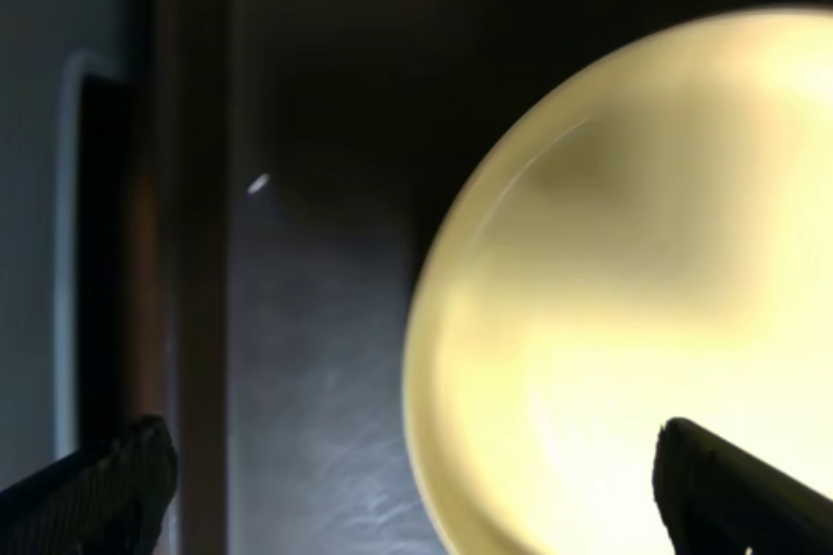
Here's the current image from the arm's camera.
Input: Is the gap between the fingertips and the round yellow plate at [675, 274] smaller than 20 cm?
1: Yes
2: No
Output: 1
